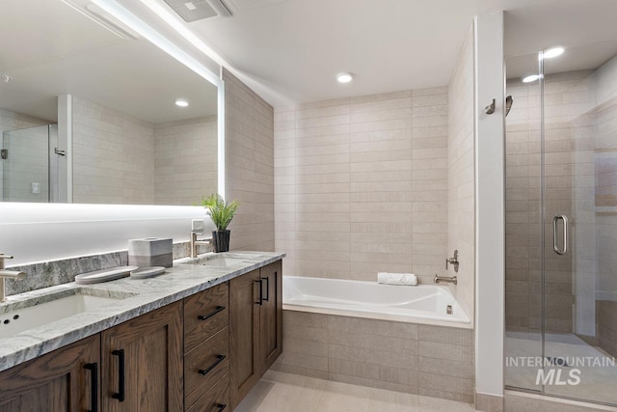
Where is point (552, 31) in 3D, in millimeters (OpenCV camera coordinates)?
(1717, -1226, 1997)

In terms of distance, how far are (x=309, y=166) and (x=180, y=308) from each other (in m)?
2.41

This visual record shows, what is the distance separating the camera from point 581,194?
6.72ft

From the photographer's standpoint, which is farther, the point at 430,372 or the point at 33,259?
the point at 430,372

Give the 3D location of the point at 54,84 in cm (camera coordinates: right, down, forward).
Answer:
(-121, -58, 135)

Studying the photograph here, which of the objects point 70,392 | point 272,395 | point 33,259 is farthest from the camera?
point 272,395

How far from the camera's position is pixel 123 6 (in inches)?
62.7

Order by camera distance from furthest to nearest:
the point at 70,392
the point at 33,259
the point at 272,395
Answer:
the point at 272,395, the point at 33,259, the point at 70,392

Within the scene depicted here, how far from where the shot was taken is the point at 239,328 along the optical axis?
164 cm

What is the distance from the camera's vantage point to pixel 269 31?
6.56ft

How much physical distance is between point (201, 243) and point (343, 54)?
1.85 m

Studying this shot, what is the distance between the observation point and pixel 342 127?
127 inches

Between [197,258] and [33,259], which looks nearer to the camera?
[33,259]

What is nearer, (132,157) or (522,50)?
(132,157)

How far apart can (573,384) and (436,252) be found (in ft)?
4.37

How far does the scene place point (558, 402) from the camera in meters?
1.73

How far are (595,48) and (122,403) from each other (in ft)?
10.9

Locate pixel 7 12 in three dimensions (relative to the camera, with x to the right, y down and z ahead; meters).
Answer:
(-1.24, -0.80, 1.17)

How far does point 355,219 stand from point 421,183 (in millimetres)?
793

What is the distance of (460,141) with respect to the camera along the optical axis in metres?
2.31

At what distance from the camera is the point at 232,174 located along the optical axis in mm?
2596

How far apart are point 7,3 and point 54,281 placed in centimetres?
118

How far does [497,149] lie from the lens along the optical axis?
5.94ft
